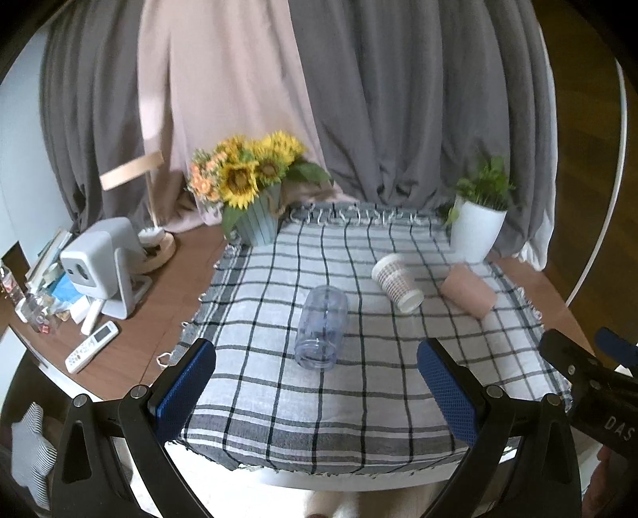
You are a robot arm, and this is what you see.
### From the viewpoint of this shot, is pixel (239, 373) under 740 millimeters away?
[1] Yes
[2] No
1

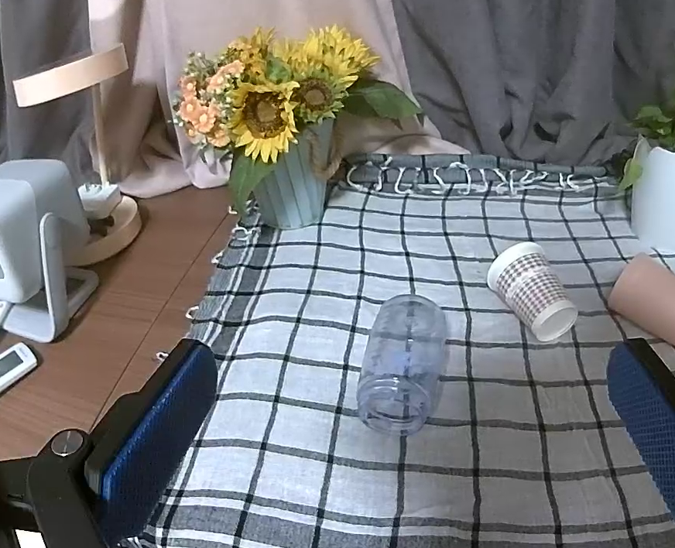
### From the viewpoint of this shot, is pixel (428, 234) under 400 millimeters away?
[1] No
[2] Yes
1

